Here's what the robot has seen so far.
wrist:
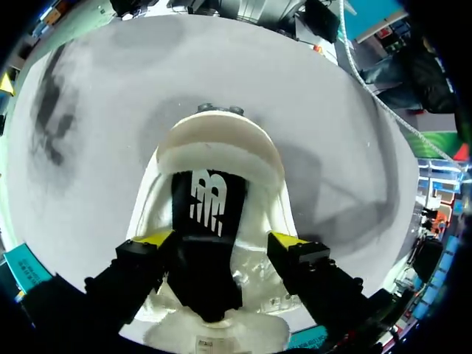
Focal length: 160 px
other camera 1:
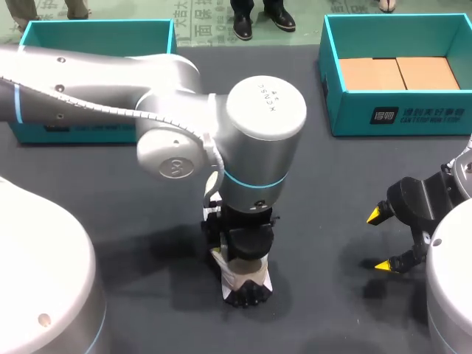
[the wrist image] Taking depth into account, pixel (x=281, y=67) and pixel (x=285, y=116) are 3 inches apart.
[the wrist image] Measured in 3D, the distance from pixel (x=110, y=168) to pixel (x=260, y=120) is 7 inches.
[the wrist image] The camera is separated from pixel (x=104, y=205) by 6 inches.
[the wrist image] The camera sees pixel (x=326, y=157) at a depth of 7 inches.
